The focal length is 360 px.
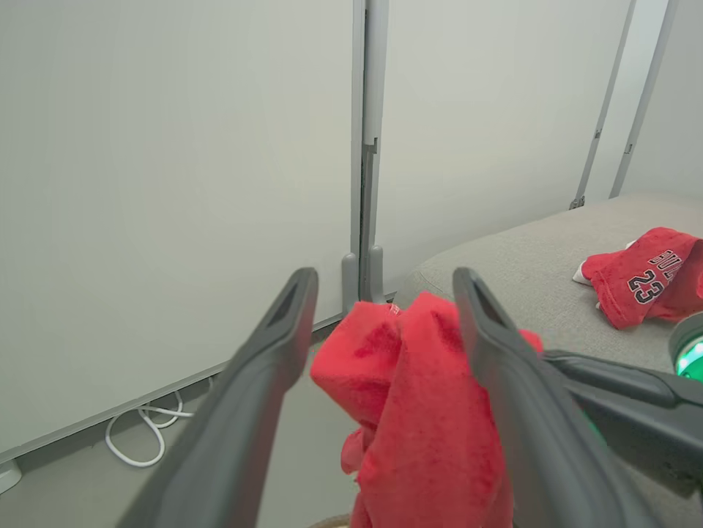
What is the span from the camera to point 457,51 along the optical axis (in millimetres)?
776

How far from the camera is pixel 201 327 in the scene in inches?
28.39

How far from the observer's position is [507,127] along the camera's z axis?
0.986 metres

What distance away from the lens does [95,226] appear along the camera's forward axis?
1.831ft

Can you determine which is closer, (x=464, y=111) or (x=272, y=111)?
(x=272, y=111)

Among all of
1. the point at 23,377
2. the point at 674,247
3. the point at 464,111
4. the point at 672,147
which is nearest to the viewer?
the point at 674,247

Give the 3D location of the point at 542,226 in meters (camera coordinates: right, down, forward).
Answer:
(0.403, -0.078, 0.708)

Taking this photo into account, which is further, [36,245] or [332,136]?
[332,136]

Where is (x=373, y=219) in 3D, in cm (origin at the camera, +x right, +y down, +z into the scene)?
(5.4, -10.6, 85.4)

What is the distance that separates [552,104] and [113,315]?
4.174ft

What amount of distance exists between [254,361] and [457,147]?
942 mm

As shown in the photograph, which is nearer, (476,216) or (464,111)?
(464,111)

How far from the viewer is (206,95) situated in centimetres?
56.6

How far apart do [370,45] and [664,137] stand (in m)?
1.150

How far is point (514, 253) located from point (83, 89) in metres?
0.671

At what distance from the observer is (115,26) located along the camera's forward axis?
476 mm

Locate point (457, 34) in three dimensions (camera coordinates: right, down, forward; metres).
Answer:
(0.236, -0.514, 0.754)

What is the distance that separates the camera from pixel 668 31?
3.290ft

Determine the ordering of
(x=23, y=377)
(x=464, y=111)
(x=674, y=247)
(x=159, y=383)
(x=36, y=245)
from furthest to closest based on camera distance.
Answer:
(x=464, y=111) → (x=159, y=383) → (x=23, y=377) → (x=36, y=245) → (x=674, y=247)

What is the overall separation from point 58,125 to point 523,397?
0.627 m

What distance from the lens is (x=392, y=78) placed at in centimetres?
72.2

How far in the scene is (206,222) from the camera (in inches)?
25.37

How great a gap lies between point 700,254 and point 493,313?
433 mm
